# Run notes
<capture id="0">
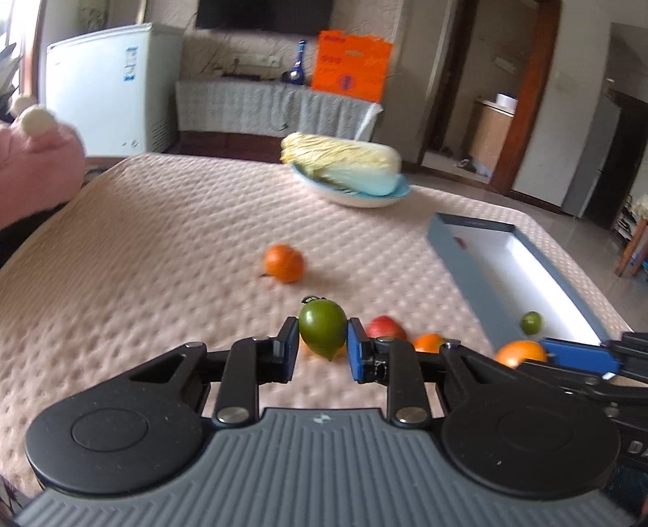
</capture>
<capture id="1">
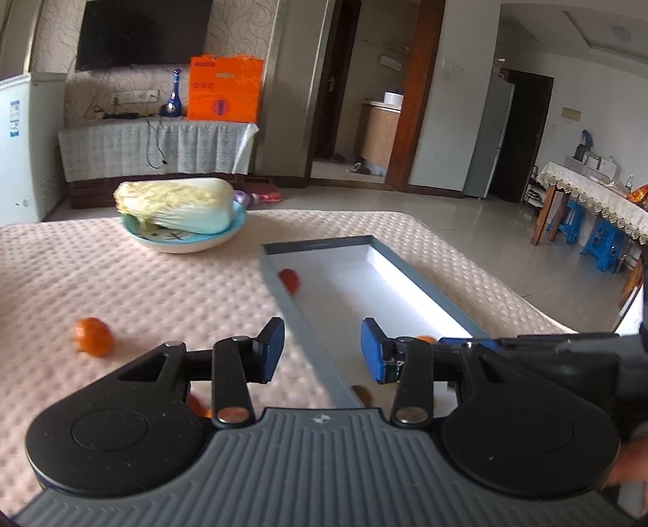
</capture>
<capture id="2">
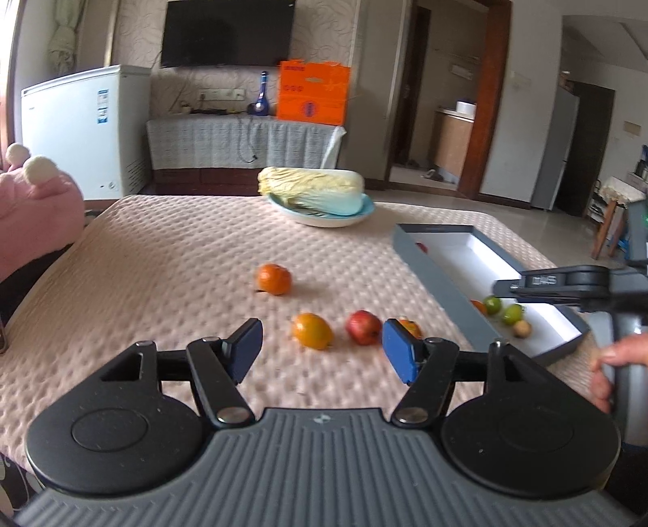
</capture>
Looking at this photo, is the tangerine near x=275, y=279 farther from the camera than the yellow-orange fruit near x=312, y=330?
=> yep
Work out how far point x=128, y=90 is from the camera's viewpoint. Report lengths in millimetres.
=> It's 1305 mm away.
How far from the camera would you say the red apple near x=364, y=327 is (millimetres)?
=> Around 289 mm.
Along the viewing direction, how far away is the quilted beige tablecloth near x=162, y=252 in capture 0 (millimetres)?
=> 297 mm from the camera.
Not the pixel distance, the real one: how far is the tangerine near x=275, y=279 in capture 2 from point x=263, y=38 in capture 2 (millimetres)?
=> It comes to 2031 mm.
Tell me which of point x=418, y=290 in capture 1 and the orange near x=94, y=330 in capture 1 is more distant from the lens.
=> The farther one is point x=418, y=290 in capture 1.
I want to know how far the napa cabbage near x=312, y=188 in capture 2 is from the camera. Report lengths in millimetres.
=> 537 mm.
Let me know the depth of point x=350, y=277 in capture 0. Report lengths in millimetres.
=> About 322 mm from the camera.
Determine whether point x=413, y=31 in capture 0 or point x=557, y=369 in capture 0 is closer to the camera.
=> Point x=557, y=369 in capture 0 is closer.
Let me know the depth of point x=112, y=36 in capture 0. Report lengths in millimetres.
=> 1009 mm, roughly.
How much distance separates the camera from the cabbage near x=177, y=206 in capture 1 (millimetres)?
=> Looks like 401 mm.
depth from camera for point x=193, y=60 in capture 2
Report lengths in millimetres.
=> It's about 1649 mm away.
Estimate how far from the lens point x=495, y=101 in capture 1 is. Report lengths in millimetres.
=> Depth: 2641 mm.
